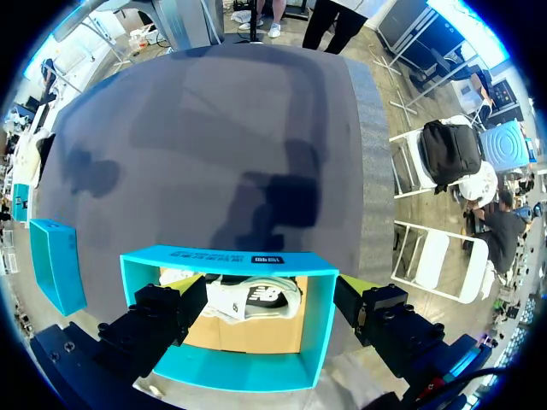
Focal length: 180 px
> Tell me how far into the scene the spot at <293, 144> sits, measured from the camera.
39.9 centimeters.
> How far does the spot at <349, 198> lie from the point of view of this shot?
40.4 centimeters.
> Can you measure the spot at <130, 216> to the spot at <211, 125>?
31.3 centimeters.
